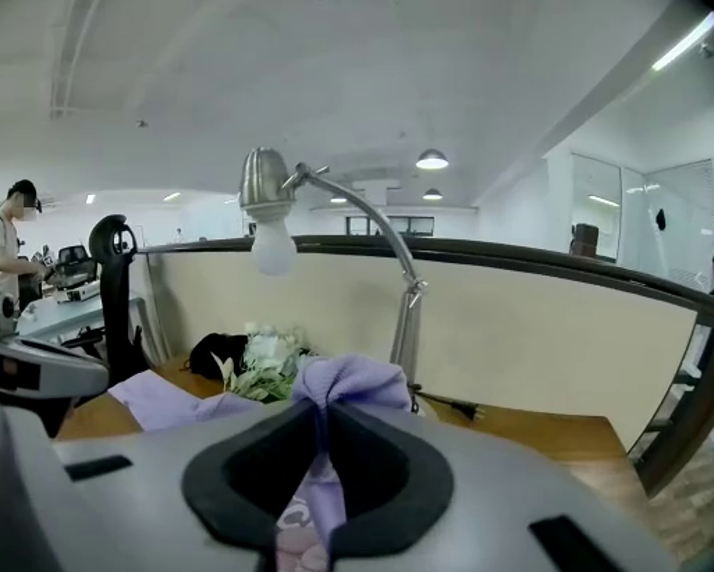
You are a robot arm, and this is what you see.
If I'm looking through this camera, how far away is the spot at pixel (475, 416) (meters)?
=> The spot at pixel (475, 416) sits about 0.317 meters away.
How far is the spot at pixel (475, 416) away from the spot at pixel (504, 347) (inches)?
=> approx 5.2 inches
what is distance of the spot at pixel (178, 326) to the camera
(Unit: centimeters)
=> It's roughly 68.0 centimeters from the lens.
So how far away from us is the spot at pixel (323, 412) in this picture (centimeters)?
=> Close to 9.7 centimeters.
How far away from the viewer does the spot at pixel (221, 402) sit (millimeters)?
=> Around 247 millimeters.
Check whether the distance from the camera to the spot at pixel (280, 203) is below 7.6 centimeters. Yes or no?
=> no
